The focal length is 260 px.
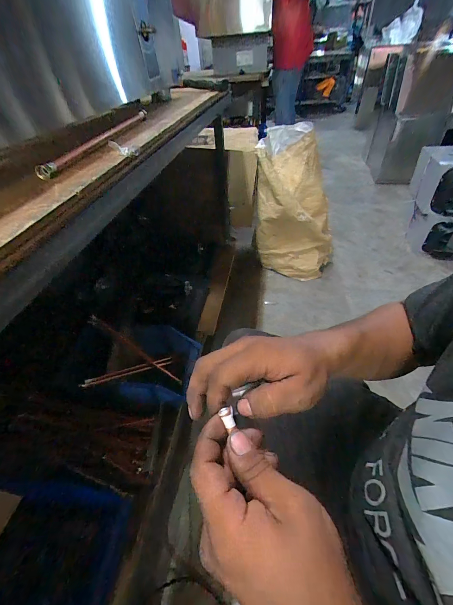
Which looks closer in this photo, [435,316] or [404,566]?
[404,566]

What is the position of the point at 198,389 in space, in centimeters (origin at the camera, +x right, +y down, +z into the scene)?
(-2.5, 7.6, 22.8)

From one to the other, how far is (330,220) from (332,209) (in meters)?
0.129

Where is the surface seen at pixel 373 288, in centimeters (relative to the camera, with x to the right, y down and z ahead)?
(73.4, -7.1, 129.9)

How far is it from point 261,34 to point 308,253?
1.795 meters

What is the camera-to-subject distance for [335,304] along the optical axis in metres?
1.236

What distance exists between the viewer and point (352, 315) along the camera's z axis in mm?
1186

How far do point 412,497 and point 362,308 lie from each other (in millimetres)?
1106

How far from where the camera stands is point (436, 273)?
1297 mm

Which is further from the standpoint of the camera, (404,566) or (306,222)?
(306,222)

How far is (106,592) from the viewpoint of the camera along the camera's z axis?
1.506 ft

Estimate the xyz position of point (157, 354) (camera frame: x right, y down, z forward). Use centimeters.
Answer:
(-20.6, 15.5, 77.8)

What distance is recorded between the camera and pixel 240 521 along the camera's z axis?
147 mm

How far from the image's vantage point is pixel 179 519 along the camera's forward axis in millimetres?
715

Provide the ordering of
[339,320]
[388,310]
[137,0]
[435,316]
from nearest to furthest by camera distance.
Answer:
1. [435,316]
2. [388,310]
3. [137,0]
4. [339,320]

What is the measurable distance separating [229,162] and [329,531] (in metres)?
1.100

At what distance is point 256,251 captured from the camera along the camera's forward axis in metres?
1.415

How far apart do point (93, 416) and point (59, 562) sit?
0.809 feet

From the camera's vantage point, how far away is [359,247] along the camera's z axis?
154.0cm

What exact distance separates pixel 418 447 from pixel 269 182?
104.7cm

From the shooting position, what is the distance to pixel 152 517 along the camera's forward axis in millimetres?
579

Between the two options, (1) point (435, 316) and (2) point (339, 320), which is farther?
(2) point (339, 320)

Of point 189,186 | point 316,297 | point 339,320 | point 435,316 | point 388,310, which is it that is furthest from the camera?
point 316,297
